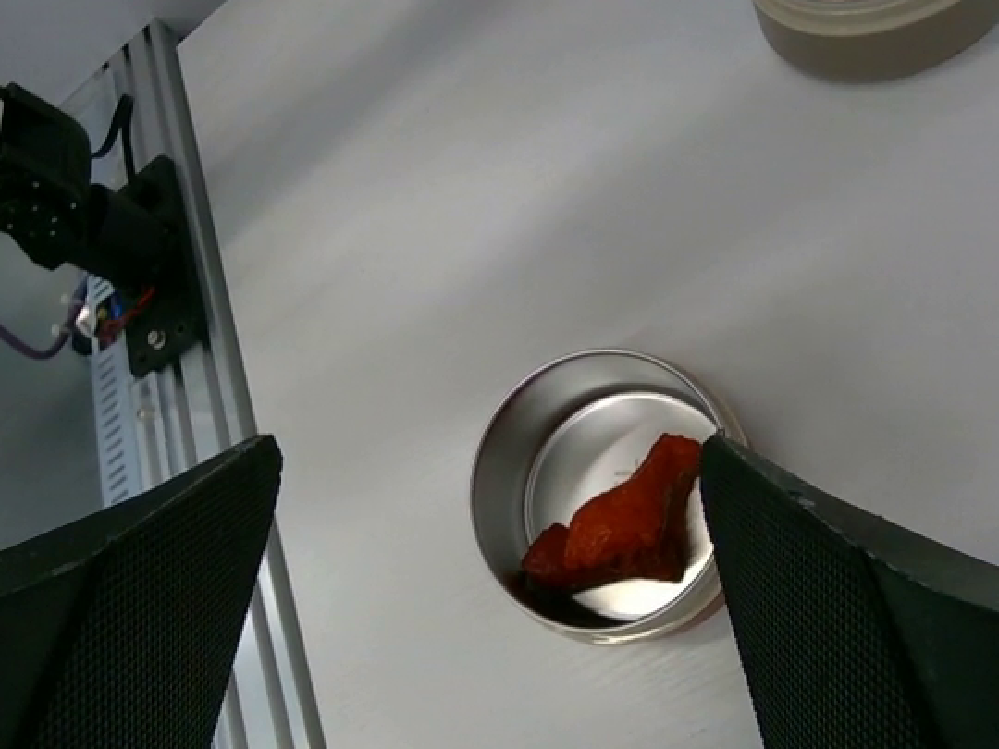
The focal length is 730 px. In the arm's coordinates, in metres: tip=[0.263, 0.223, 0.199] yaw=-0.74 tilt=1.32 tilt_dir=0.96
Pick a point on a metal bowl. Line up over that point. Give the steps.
Metal bowl: at (570, 433)
Where the gripper would land: (674, 555)
Gap right in the picture: about -0.047 m
Gap up in the picture: about 0.060 m
Picture right, in the arm's axes = (cos(yaw), sin(yaw)) = (cos(-0.74), sin(-0.74)) = (0.738, -0.674)
Picture up, in the arm's axes = (-sin(yaw), cos(yaw)) = (0.674, 0.738)
Move = gap right * picture right + gap up * picture up = -0.047 * (0.738, -0.674) + 0.060 * (0.674, 0.738) = (0.006, 0.076) m
New position = tip + move = (0.263, 0.223) + (0.006, 0.076) = (0.269, 0.299) m
Length of the move = sqrt(0.006^2 + 0.076^2) = 0.076 m
Lined up already (within 0.02 m)? 0.076 >= 0.02, so no
